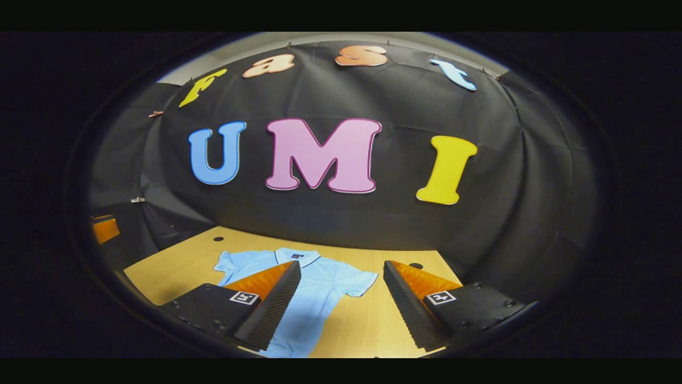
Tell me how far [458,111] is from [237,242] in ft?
3.687

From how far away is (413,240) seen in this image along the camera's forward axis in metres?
0.672

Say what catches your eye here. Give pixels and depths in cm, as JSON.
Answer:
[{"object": "table", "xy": [367, 325], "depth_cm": 33.3}, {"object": "shirt", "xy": [315, 293], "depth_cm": 46.2}]

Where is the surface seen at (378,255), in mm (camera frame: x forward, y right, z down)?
(698, 176, 222)

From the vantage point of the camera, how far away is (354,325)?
1.095 ft

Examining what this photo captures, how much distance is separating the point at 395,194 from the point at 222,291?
0.602 m

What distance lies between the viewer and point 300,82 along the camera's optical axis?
1.523 ft

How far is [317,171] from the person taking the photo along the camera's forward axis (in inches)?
23.10

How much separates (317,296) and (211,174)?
29.53 inches

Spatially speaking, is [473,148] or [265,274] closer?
[265,274]

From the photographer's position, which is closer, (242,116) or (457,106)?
(457,106)

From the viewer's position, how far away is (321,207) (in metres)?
0.653

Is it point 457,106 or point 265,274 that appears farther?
point 457,106

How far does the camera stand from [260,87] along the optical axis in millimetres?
482

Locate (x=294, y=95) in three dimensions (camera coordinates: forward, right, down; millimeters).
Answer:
(489, -149, -457)

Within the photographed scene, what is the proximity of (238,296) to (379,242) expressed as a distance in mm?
675

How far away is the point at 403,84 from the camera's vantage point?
0.420m

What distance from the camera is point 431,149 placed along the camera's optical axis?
0.506m
